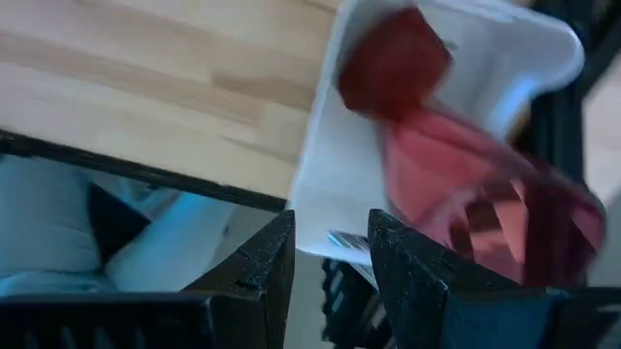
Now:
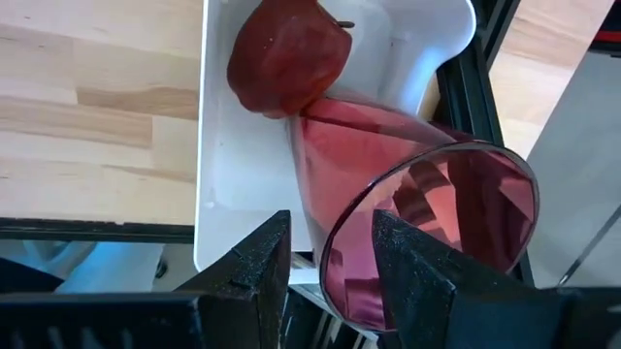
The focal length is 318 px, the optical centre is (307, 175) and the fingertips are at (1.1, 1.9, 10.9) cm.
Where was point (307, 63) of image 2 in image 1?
[410, 76]
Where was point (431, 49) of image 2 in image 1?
[525, 78]
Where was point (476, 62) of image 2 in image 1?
[573, 100]
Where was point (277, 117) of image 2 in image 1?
[376, 121]
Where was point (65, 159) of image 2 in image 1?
[191, 126]
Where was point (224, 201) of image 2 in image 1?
[311, 183]
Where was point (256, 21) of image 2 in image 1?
[374, 35]
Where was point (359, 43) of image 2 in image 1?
[459, 63]
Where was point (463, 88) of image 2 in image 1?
[553, 121]
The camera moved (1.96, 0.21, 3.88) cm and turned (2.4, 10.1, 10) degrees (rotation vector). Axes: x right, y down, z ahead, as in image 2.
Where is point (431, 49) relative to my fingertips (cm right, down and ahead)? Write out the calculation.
Same point in image 1: (525, 78)
Lens distortion: small
Corrected for the turn = (525, 78) rotated by (-2.4, -10.1, -10) degrees = (433, 72)
Parallax in y = 72 - 49 = 23 px
Pixels from centre = 72 - 175 = -103 px
Depth = (focal length * move down - pixels from centre * move ahead) / parallax = (318 * 0.21 - (-103) * 3.88) / 23 = (66.78 - (-399.64)) / 23 = 466.42 / 23 = 20.3 cm
Right of the camera = (x - centre x) * depth / focal length = (431 - 307) * 20.3 / 318 = 7.9 cm
Down from the camera = (y - centre y) * depth / focal length = (49 - 175) * 20.3 / 318 = -8.0 cm
From the fingertips = (right, down, depth) - fingertips = (7.9, -8.0, 20.3) - (1.1, 1.9, 10.9) = (6.8, -9.9, 9.4) cm
Between the fingers? no
